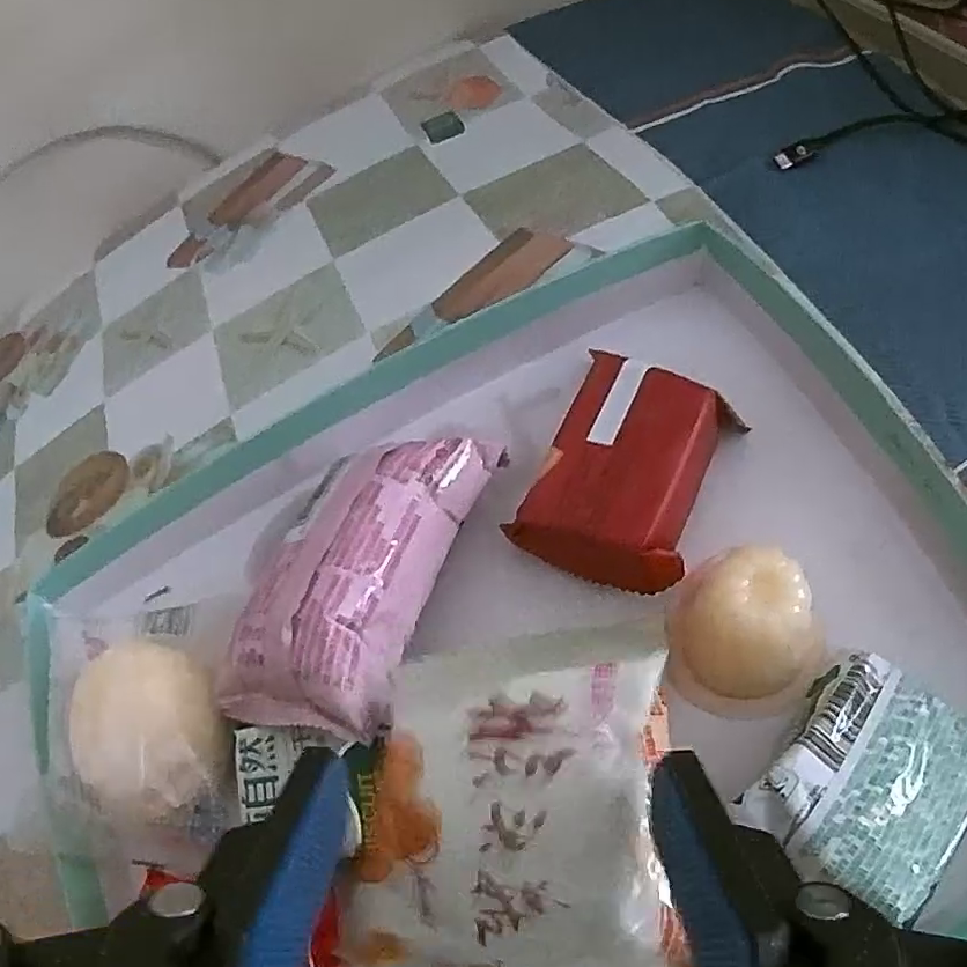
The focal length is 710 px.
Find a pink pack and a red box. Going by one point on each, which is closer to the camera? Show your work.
Pink pack: at (320, 635), depth ≈ 17.1 cm
Red box: at (604, 509), depth ≈ 19.2 cm
Compare the depths: 17.1 < 19.2
Closer to the camera: pink pack
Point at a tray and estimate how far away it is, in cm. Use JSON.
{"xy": [835, 478], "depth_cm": 20.5}
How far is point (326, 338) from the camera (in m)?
0.281
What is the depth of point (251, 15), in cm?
30.3
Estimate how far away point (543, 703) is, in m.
0.138
